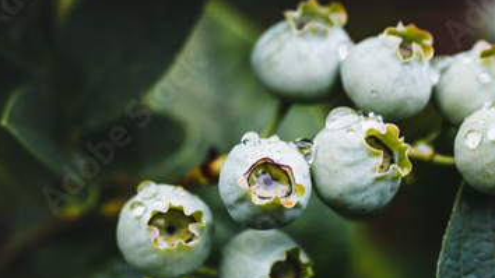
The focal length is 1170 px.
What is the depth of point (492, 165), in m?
0.125
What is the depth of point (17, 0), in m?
0.153
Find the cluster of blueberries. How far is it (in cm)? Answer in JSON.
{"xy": [287, 186], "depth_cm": 12.1}
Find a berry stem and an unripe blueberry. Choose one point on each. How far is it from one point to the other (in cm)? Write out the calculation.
Berry stem: pixel (429, 155), depth ~ 13.4 cm
Unripe blueberry: pixel (358, 162), depth ~ 12.1 cm
Gap across the image ~ 0.9 cm
Depth gap = 13.4 - 12.1 = 1.3 cm
Distance = sqrt(gap across the image**2 + depth gap**2) = sqrt(0.9**2 + 1.3**2) = 1.6 cm
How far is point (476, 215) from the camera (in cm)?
13.3
